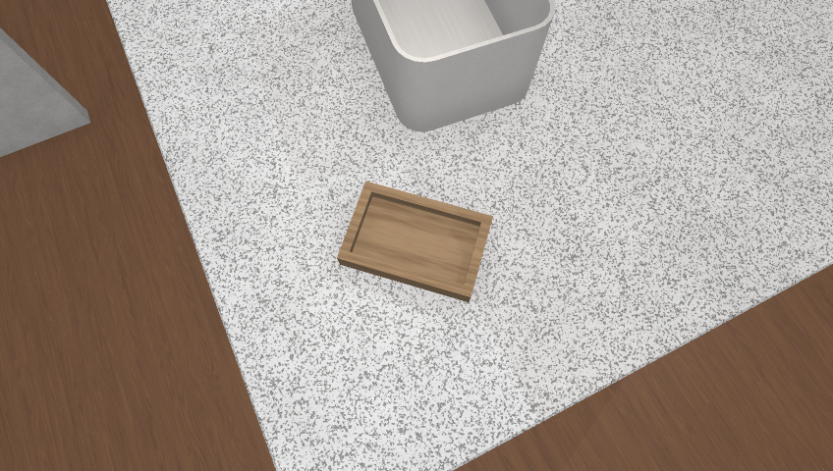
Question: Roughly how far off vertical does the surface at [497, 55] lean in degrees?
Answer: 0

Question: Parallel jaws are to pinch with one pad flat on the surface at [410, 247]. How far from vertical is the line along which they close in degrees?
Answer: 0

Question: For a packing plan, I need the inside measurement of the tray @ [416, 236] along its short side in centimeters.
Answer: 5.6

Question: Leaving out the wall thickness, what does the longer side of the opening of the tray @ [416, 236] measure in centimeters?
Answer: 9.6

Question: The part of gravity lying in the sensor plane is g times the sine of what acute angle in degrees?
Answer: 20

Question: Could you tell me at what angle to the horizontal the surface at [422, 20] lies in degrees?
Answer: 0

